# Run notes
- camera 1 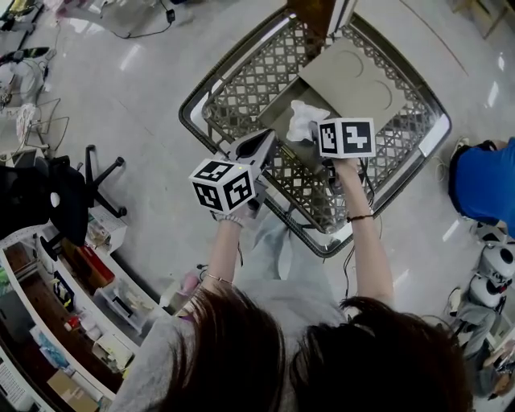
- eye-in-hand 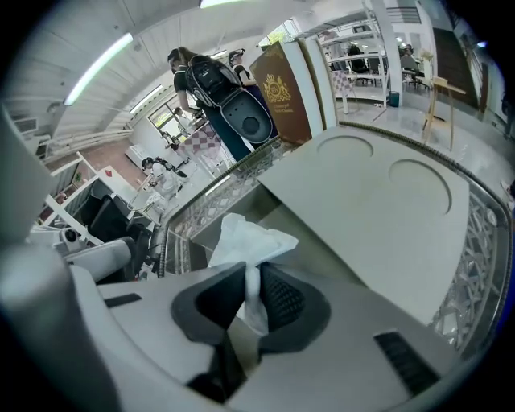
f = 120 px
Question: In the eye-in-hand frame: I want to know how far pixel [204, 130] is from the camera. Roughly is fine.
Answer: Roughly 123 cm.

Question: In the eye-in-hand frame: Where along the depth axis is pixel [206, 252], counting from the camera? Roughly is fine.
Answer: Roughly 20 cm.

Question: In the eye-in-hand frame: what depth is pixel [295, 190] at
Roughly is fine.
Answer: Roughly 14 cm.

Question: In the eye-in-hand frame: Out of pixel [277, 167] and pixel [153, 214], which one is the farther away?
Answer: Pixel [153, 214].

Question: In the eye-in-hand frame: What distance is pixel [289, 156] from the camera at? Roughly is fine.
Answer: Roughly 18 cm.

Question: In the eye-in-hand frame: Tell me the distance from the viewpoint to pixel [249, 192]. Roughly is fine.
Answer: Roughly 19 cm.

